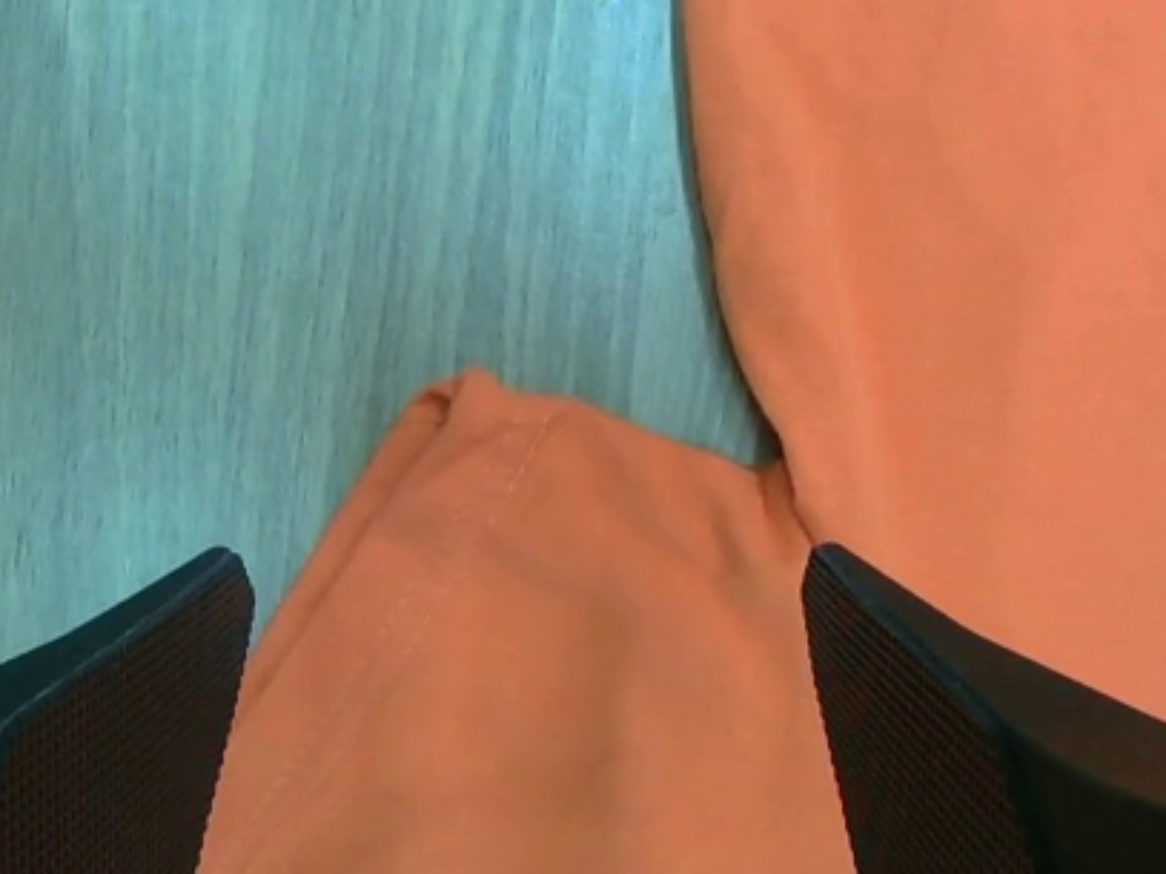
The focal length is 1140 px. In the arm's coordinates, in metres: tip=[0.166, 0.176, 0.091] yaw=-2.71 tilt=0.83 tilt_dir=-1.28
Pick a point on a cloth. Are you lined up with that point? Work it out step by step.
Cloth: at (1081, 30)
Spot straight below the gripper: (482, 508)
Offset right in the image ≈ 0.123 m
Offset up in the image ≈ 0.094 m
Image right, in the arm's axes = (cos(yaw), sin(yaw)) = (cos(-2.71), sin(-2.71)) = (-0.908, -0.418)
Image up, in the arm's axes = (-sin(yaw), cos(yaw)) = (0.418, -0.908)
Move = offset right · image right + offset up · image up = 0.123 · (-0.908, -0.418) + 0.094 · (0.418, -0.908) = (-0.072, -0.137) m
Target = tip + move = (0.166, 0.176) + (-0.072, -0.137) = (0.094, 0.039) m
Distance to move = √((-0.072)² + (-0.137)²) = 0.155 m
Lined up (within 0.02 m)? 0.155 ≥ 0.02, so no
